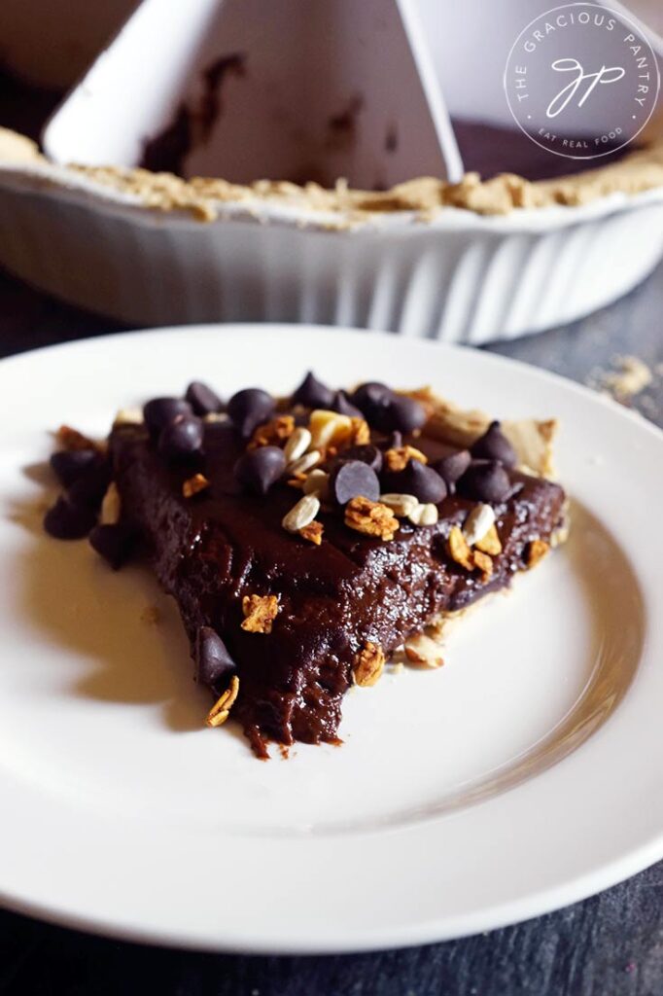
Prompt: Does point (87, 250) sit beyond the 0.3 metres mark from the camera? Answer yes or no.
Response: Yes.

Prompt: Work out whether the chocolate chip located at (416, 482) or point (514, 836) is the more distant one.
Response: The chocolate chip located at (416, 482).

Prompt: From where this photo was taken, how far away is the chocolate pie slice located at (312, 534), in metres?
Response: 0.296 metres.

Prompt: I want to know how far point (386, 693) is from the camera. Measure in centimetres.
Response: 29.4 centimetres.

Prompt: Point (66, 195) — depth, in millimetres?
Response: 375 millimetres.

